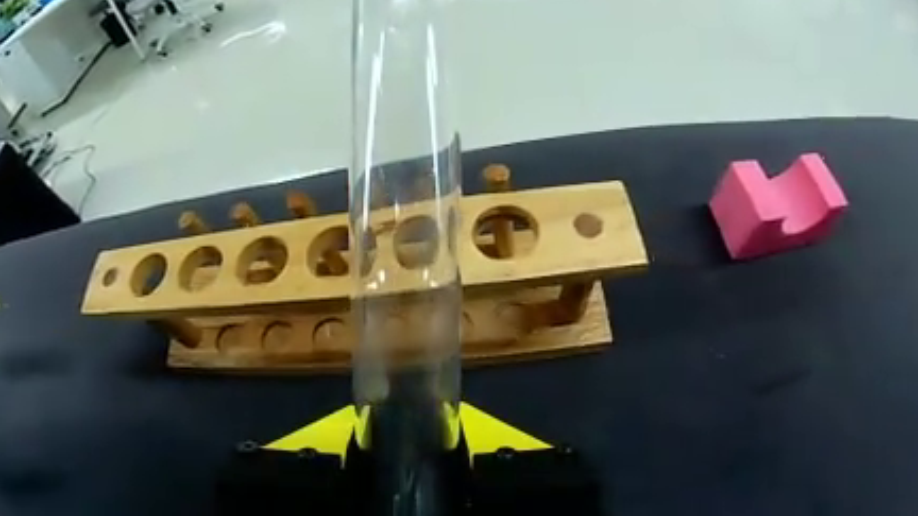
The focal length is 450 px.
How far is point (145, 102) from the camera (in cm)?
201.7
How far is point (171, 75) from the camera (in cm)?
212.5
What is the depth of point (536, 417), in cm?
18.8
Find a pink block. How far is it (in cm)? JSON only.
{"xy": [761, 213], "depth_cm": 18.0}
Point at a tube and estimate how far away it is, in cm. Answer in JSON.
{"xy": [409, 156], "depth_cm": 10.0}
